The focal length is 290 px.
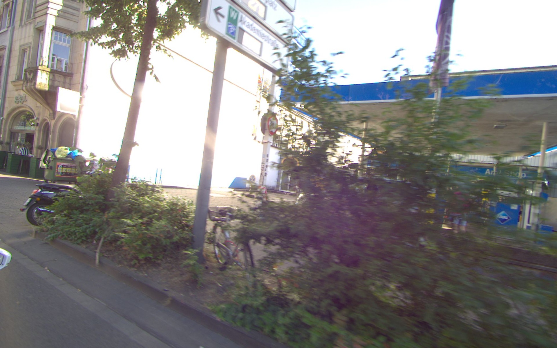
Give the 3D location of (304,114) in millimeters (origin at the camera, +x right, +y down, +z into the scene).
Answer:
(259, -688, 3038)

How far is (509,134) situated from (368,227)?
1200cm

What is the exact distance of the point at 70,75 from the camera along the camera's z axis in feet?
46.6

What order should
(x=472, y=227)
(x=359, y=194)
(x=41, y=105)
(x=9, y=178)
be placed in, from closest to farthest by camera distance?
(x=472, y=227) < (x=359, y=194) < (x=9, y=178) < (x=41, y=105)

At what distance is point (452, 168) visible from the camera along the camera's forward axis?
9.13 ft

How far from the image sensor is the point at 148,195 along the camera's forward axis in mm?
4833

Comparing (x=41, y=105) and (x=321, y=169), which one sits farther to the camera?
(x=41, y=105)

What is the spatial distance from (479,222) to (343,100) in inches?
55.6

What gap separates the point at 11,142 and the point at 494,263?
82.5 ft

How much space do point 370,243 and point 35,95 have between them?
16.9 meters

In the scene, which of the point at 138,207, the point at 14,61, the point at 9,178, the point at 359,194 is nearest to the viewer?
the point at 359,194

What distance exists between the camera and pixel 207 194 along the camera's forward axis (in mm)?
4203

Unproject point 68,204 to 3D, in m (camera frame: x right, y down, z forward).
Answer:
(-3.80, 0.39, 5.14)

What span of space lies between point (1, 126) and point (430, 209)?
2530 cm

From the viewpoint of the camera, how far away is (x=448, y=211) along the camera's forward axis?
2.30 metres

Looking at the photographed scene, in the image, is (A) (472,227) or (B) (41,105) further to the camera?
(B) (41,105)

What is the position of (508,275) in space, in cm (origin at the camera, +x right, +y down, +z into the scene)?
(409, 163, 514)

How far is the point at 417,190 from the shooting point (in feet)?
8.98

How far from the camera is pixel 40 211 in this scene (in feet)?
17.6

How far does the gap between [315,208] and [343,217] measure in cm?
34

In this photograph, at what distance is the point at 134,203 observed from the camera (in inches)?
179

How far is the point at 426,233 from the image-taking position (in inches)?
87.0
